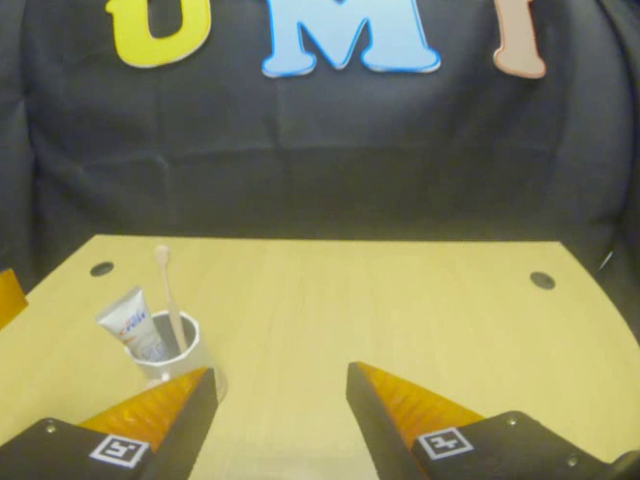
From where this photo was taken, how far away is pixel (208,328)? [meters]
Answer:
0.421 meters
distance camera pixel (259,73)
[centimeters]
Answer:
56.2 centimeters
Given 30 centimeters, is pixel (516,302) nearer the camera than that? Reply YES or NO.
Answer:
NO
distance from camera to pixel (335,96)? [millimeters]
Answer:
556 millimeters
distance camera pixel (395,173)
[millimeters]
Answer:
612 millimeters
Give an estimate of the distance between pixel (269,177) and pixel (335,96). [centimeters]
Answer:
23.8 centimeters
